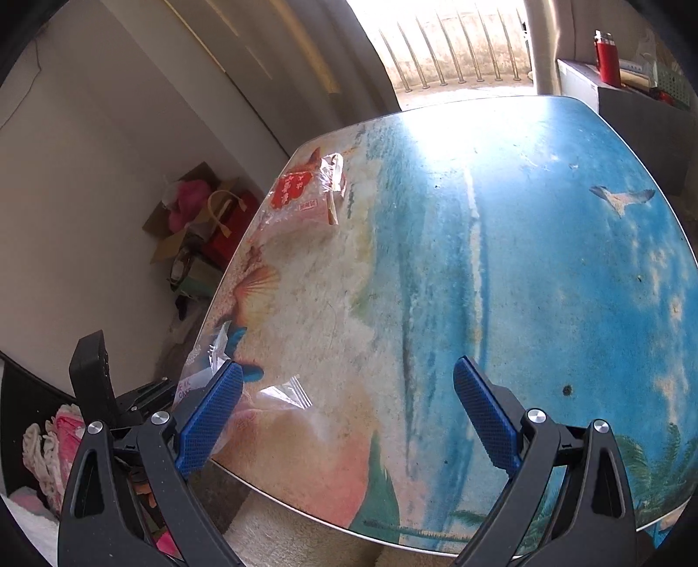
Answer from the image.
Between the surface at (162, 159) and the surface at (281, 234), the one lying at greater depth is the surface at (162, 159).
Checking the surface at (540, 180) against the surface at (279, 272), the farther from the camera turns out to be the surface at (279, 272).
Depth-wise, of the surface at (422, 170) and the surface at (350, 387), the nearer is the surface at (350, 387).
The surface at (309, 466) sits 18.5 centimetres from the camera.
